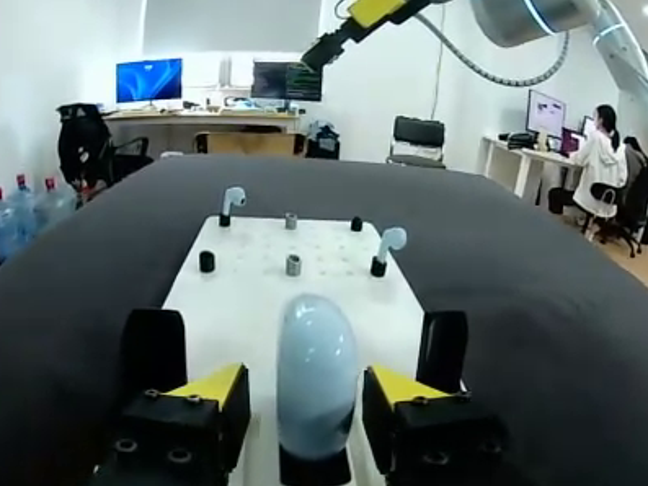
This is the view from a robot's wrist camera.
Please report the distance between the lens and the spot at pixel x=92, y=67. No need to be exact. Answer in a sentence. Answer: The range from the camera to the spot at pixel x=92, y=67 is 7ft.
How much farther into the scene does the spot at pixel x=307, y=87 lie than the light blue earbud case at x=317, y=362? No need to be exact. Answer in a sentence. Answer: The front-to-back separation from the light blue earbud case at x=317, y=362 back to the spot at pixel x=307, y=87 is 7ft.
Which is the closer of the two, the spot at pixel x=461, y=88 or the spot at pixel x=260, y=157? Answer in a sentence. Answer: When the spot at pixel x=461, y=88 and the spot at pixel x=260, y=157 are compared by distance to the camera, the closer is the spot at pixel x=260, y=157.
